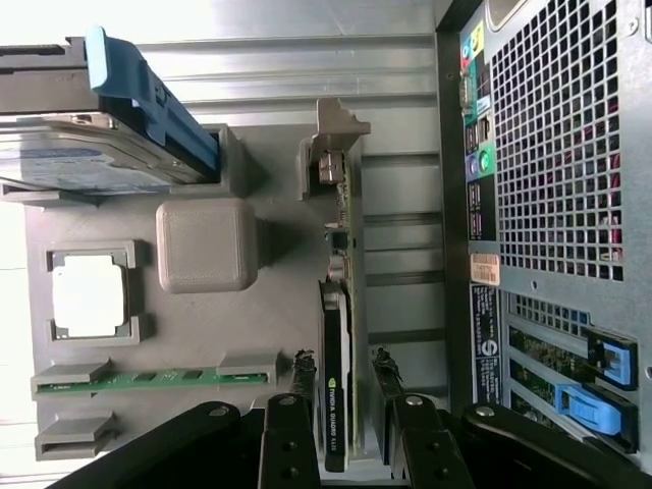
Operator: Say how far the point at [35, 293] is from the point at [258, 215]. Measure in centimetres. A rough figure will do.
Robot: 15 centimetres
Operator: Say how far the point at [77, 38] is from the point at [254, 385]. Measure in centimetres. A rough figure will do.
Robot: 19 centimetres
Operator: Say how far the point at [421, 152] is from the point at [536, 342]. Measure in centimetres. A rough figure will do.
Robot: 14 centimetres
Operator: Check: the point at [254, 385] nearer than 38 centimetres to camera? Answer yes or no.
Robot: Yes
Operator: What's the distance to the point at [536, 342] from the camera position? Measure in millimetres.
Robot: 206 millimetres
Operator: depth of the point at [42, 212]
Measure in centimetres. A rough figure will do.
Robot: 25 centimetres
